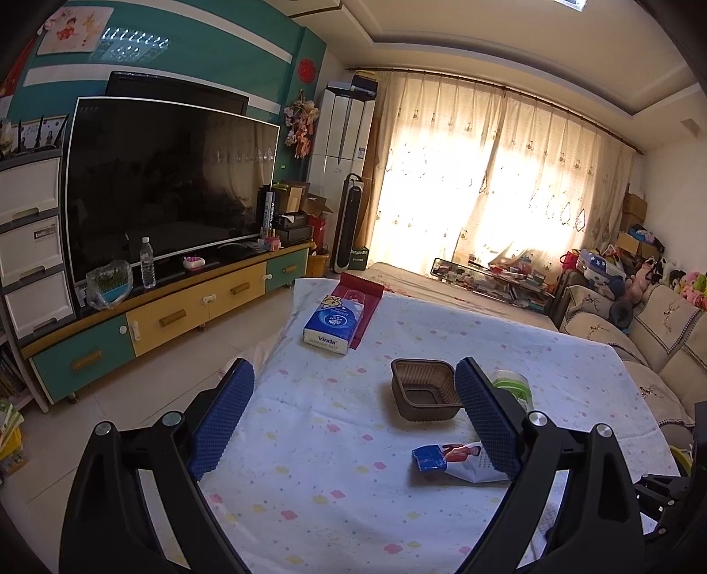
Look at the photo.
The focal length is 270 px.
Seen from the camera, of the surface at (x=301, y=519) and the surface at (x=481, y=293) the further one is the surface at (x=481, y=293).
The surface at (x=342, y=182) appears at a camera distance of 2.3 meters.
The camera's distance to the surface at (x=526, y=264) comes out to 2.4 meters.
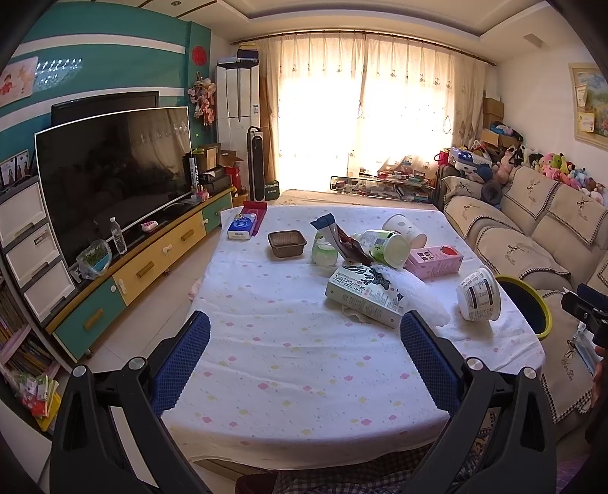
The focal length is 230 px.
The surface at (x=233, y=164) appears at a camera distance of 2.4 meters.
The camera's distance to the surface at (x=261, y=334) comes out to 0.3 meters.
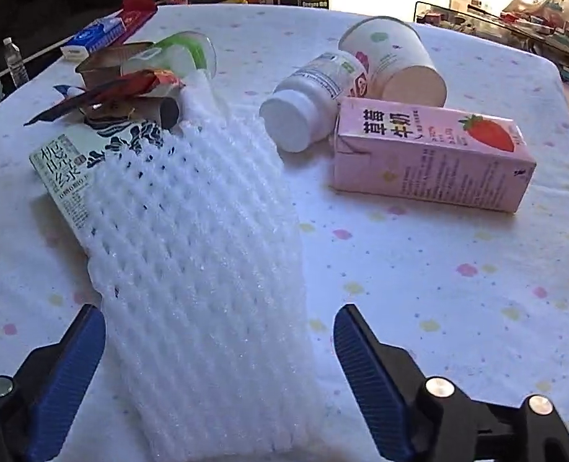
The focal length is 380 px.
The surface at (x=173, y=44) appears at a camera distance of 0.3 meters.
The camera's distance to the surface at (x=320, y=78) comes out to 0.2 meters.
